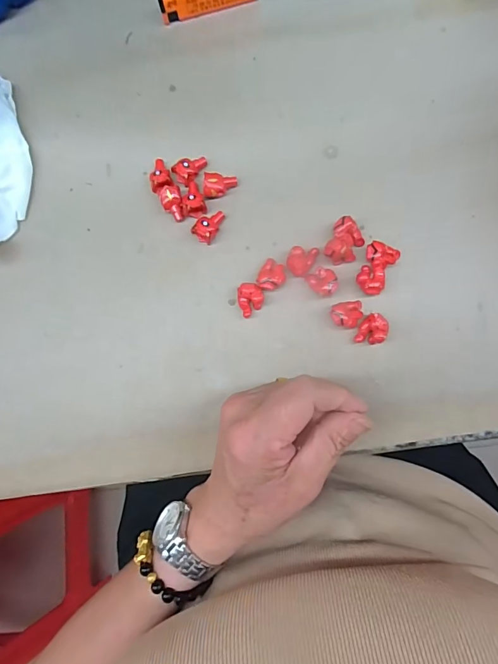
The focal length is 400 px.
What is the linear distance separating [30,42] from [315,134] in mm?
257

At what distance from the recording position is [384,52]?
1.019 ft

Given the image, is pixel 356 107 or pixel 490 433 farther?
pixel 356 107

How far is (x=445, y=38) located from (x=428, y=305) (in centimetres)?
20.7

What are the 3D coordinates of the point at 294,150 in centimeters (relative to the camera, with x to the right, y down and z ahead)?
(3.5, -13.8, 30.5)

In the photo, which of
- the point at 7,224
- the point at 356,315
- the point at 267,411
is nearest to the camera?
the point at 267,411

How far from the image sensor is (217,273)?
0.974ft

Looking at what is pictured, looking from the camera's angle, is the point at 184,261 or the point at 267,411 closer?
the point at 267,411

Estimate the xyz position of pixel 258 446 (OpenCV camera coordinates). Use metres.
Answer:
(0.005, 0.059, 0.207)

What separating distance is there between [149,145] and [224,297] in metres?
0.136

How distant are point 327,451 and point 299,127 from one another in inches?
9.38

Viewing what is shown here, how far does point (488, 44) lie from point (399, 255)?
17.7cm

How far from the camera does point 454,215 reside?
28.6 centimetres

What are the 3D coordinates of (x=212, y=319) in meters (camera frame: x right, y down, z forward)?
(-0.027, -0.009, 0.292)

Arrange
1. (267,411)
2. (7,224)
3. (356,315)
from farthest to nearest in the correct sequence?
(7,224) → (356,315) → (267,411)

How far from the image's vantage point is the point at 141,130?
31.8 centimetres

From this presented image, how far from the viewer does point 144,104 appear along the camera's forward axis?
320mm

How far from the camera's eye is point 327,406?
0.699ft

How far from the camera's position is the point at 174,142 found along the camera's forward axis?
0.314 meters

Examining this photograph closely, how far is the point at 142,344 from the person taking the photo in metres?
0.295

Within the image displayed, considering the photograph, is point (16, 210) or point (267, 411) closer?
point (267, 411)

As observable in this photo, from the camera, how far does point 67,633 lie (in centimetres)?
27.5

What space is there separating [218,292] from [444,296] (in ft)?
0.520
